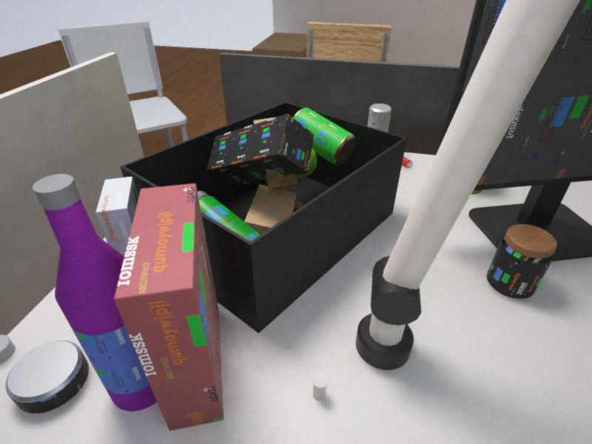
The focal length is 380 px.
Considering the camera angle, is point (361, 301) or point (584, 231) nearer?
point (361, 301)

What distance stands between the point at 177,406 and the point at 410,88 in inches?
39.39

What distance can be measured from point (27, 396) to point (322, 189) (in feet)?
2.079

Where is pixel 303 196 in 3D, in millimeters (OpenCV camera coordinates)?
(16, -57, 843)

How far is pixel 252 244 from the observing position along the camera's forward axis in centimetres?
45.4

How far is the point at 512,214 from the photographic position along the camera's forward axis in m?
0.778

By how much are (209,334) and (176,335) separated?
6.4cm

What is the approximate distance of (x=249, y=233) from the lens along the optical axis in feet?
1.879

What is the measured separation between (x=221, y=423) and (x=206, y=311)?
0.499ft

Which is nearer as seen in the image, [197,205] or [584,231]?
[197,205]

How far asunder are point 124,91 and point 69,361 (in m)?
0.873

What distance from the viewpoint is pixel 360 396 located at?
47.7 centimetres

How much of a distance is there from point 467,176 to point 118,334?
1.209 feet

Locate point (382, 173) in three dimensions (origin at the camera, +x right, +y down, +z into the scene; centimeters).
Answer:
(15.5, -8.7, 67.4)

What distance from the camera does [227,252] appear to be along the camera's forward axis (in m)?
0.499

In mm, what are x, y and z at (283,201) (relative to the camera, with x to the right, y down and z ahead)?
(-23, -39, 720)

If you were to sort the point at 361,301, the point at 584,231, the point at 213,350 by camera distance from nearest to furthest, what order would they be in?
1. the point at 213,350
2. the point at 361,301
3. the point at 584,231

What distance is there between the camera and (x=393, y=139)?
710 millimetres

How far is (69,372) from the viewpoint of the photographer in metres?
0.464

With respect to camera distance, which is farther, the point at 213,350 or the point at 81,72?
the point at 81,72

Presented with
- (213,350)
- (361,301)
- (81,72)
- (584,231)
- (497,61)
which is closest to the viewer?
(497,61)

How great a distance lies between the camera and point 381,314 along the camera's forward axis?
44.9cm

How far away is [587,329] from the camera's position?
1.835 ft
